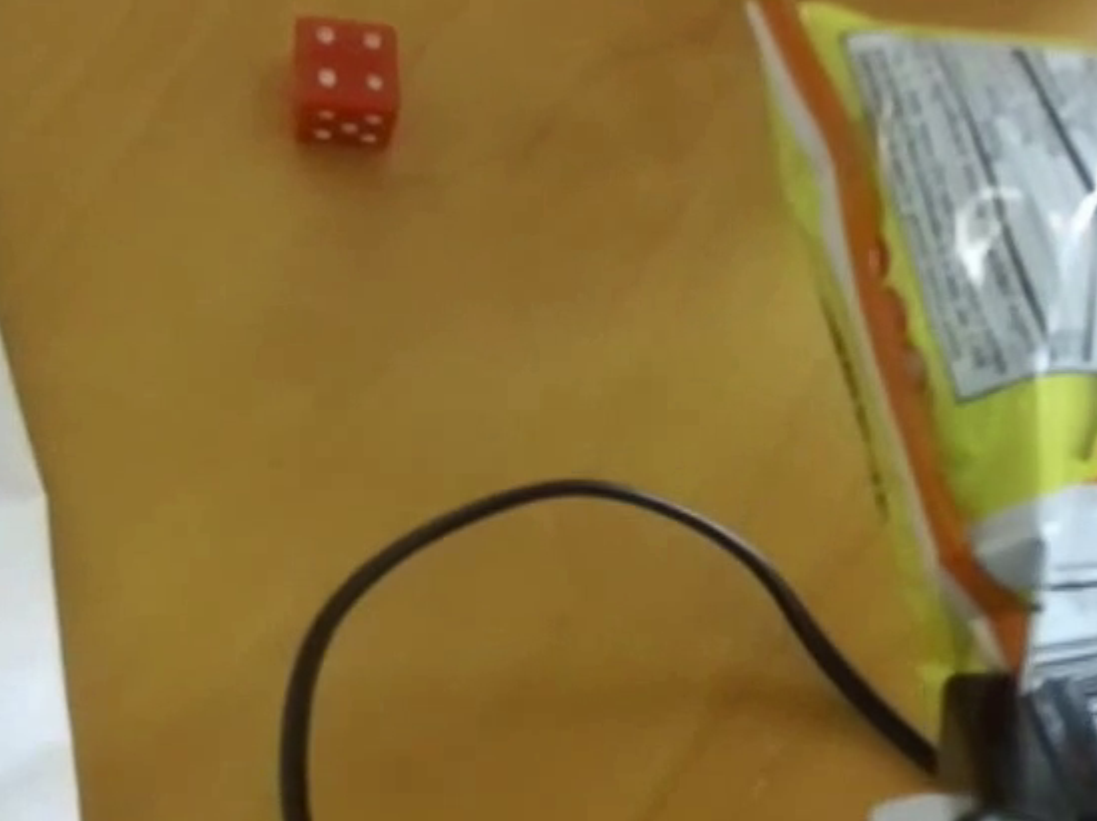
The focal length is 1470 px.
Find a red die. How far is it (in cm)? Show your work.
Pixel: (344, 50)
Edges: (346, 20), (346, 144)
Span in the image = 144 - 20 = 124 px
Real span ≈ 1.9 cm
Depth = focal length * real span / span in the image = 1470 * 1.9 / 124 = 22.5 cm
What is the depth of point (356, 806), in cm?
23.6
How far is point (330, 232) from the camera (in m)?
0.24
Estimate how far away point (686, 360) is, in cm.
26.4
